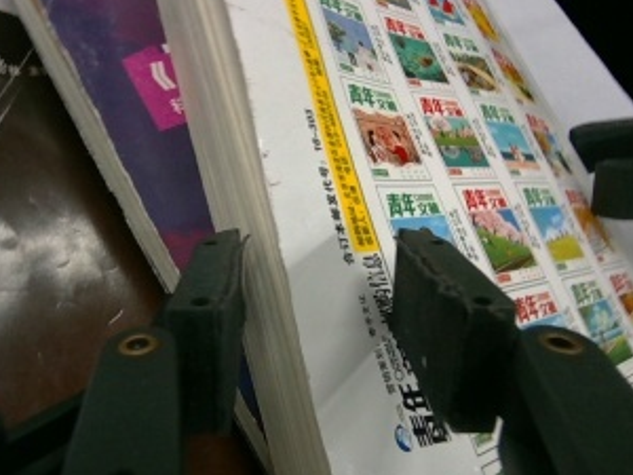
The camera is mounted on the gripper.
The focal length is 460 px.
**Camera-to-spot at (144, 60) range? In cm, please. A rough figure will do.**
About 12 centimeters

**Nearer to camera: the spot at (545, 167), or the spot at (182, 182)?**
The spot at (182, 182)

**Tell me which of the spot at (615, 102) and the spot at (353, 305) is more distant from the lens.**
The spot at (615, 102)

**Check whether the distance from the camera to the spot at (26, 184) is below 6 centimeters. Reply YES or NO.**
NO

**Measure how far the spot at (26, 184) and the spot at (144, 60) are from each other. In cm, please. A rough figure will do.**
About 5 centimeters

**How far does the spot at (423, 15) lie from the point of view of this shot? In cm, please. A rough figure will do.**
About 21 centimeters

